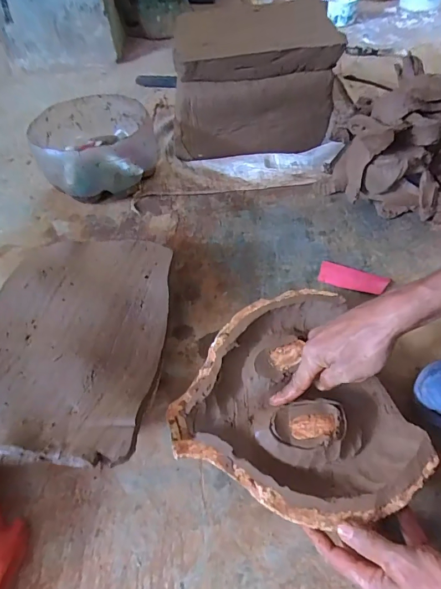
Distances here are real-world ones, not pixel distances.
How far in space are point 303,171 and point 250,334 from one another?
44.1 cm

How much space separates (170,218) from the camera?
72.3 cm

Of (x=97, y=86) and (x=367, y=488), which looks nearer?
(x=367, y=488)

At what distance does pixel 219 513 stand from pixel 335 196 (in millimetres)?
588

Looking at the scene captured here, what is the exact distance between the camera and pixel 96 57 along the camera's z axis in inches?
47.45

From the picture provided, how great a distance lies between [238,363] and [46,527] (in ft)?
0.942

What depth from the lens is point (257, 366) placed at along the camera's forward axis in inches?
17.90

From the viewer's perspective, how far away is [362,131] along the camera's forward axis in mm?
599

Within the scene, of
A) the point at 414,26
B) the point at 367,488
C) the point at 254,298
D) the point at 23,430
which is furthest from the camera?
the point at 414,26

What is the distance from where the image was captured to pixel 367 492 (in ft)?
1.214

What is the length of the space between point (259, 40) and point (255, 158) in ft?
0.705

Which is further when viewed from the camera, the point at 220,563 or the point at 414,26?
the point at 414,26

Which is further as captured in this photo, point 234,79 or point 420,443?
point 234,79

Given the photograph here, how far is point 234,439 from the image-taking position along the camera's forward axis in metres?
0.415

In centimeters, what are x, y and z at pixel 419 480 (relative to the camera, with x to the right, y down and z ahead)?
(19.9, 18.5, 36.5)

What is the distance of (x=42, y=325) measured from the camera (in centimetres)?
49.5

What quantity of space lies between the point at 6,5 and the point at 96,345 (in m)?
1.201

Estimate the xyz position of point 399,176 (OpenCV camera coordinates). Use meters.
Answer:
(0.297, -0.196, 0.609)

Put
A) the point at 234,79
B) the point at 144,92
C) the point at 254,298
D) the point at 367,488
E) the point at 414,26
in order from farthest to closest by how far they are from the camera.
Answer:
the point at 414,26
the point at 144,92
the point at 234,79
the point at 254,298
the point at 367,488

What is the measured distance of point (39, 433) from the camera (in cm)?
41.3

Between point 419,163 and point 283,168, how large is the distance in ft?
0.874

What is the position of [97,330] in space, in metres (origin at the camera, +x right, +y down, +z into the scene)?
(-0.165, 0.048, 0.489)

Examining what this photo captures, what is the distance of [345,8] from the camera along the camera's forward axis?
1.272 m
